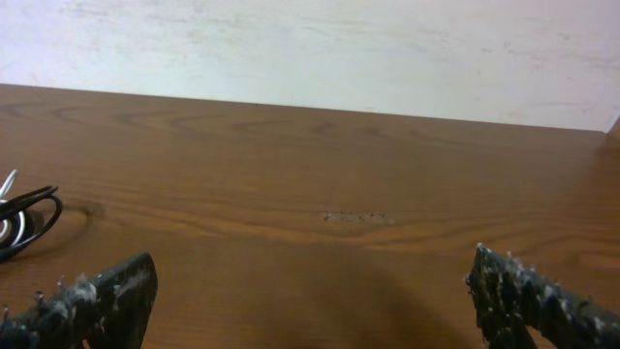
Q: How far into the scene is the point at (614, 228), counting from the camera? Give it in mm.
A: 366 millimeters
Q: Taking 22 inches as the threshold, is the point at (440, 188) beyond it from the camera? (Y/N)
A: N
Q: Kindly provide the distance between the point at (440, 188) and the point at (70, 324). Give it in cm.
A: 41.3 centimeters
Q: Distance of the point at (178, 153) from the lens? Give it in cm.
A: 44.0 centimeters
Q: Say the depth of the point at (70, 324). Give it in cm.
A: 6.2 centimeters
